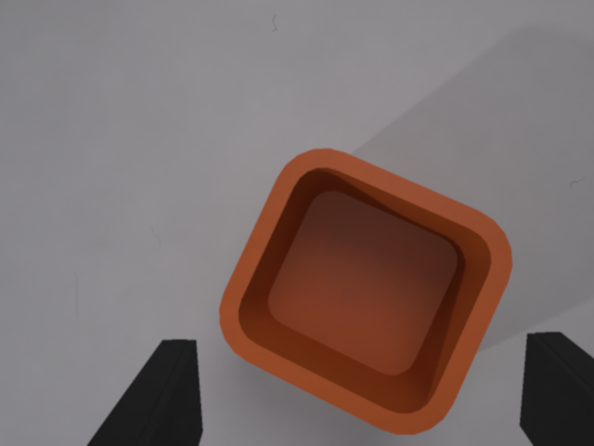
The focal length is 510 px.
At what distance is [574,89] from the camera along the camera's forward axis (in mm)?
264

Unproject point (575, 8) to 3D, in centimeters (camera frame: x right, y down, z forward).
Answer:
(14.8, -11.4, 26.7)

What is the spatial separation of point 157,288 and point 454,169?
175 millimetres

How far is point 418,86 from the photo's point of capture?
274mm

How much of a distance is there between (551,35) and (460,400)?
0.197 m

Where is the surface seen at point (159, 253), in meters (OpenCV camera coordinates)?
(-0.077, 0.017, 0.285)

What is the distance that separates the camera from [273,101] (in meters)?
0.284

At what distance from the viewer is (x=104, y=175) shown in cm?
29.2

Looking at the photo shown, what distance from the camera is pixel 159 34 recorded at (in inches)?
11.61

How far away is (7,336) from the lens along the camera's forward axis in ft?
0.957

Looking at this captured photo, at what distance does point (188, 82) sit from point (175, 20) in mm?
38

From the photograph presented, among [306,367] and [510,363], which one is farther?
[510,363]

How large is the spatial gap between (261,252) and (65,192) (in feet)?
0.497

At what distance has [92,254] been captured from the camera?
0.949ft

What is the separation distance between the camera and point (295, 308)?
0.886ft
